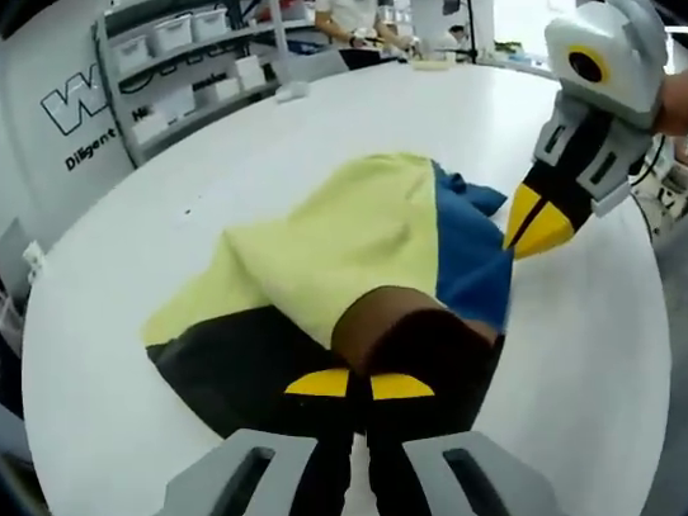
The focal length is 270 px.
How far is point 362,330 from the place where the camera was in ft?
0.347

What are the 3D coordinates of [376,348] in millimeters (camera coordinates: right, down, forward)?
(12, 35, 99)

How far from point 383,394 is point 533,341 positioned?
0.435 ft

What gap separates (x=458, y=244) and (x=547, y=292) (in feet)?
0.280

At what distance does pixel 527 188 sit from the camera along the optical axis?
0.147 m

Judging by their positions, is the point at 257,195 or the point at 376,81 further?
the point at 376,81

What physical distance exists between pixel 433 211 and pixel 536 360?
0.487 feet

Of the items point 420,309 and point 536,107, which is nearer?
point 420,309

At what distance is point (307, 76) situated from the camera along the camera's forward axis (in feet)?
3.884

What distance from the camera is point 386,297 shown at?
4.46 inches

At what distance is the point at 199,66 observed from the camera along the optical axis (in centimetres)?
181.3

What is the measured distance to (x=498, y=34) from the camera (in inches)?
115.09

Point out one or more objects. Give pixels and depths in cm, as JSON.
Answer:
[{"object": "white tabletop", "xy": [370, 109], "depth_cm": 55.4}, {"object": "dark template", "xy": [224, 369], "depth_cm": 16.0}]

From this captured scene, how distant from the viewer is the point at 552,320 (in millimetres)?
150

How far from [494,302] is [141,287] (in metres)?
0.347

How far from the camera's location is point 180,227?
32.1 cm

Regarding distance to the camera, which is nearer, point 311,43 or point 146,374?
point 146,374

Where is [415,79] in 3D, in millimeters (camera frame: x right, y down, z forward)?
(269, -696, 855)
